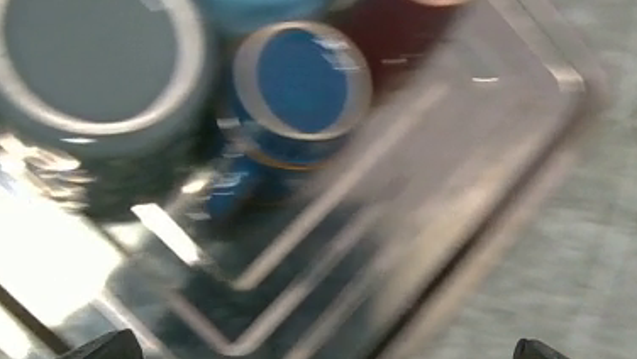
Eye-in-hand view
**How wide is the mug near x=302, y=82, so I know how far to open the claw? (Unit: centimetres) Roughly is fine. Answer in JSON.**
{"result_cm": 5}

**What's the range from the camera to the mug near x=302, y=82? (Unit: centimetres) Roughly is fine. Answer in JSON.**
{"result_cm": 26}

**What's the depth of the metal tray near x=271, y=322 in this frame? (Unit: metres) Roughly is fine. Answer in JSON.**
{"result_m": 0.33}

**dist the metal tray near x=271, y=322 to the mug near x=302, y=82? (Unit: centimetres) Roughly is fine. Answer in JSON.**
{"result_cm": 12}

